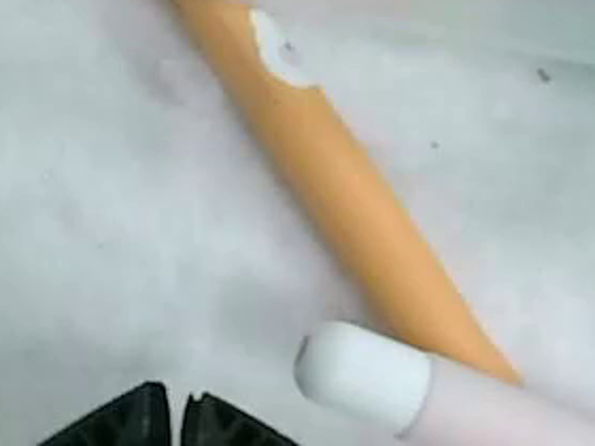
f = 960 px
The depth of the long orange pen near [334, 168] is fifteen centimetres.
The range from the camera to the point at [164, 124] is sixteen centimetres.
The straight-line distance between the long orange pen near [334, 168] and the white cap near [362, 376] is three centimetres.
From where the picture was taken, the point at [298, 109] is about sixteen centimetres away.
The picture puts the point at [559, 338] at a depth of sixteen centimetres.
From the lens, the white cap near [362, 376] is about fourteen centimetres away.
Between the point at [341, 5] and the point at [253, 430], the greater distance from the camera belongs to the point at [341, 5].
The point at [52, 187] is at a depth of sixteen centimetres.
